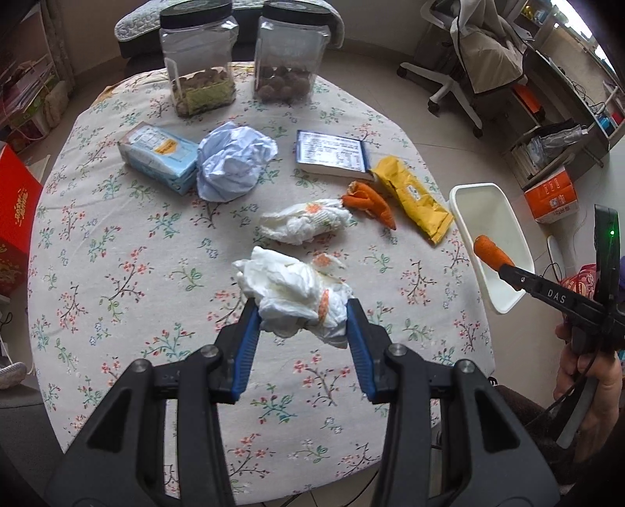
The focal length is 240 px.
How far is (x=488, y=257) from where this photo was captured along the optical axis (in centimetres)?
21.1

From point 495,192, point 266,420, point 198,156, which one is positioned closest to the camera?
point 266,420

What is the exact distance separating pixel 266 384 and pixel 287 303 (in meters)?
0.13

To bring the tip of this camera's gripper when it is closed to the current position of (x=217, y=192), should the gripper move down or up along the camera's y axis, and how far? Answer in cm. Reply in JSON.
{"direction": "up", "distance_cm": 9.0}

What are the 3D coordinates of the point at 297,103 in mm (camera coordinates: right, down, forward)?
(-6, -218, 325)

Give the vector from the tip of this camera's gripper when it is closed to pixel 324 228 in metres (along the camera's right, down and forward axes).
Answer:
(0.022, -0.051, 0.104)

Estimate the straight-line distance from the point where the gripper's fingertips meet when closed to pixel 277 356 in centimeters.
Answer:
9.9

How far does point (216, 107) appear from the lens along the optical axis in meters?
0.29

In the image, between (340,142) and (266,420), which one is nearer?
(266,420)

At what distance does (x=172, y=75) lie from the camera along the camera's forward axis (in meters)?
0.23

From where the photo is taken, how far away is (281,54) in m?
0.25

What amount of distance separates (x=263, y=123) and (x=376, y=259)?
23.1 centimetres

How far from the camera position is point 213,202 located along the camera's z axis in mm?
244

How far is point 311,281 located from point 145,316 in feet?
0.59

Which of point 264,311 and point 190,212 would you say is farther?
point 190,212

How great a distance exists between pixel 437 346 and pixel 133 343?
1.066ft

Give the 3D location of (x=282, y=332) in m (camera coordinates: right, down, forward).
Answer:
(-0.009, 0.042, 0.110)

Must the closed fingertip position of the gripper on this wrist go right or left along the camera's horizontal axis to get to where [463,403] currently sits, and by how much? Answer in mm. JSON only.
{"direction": "right", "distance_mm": 46}

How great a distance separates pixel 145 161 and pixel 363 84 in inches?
39.43

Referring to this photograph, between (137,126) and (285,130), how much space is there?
7.90 inches

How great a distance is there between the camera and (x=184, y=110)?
272 millimetres

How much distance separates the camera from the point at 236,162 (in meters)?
0.18

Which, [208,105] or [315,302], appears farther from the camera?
[208,105]

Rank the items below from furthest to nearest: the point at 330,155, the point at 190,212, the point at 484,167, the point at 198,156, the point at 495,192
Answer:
the point at 484,167, the point at 495,192, the point at 330,155, the point at 190,212, the point at 198,156

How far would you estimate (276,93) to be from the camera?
31.0 centimetres

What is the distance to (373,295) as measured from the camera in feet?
0.78

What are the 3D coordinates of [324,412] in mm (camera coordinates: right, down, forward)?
(21, 159, 187)
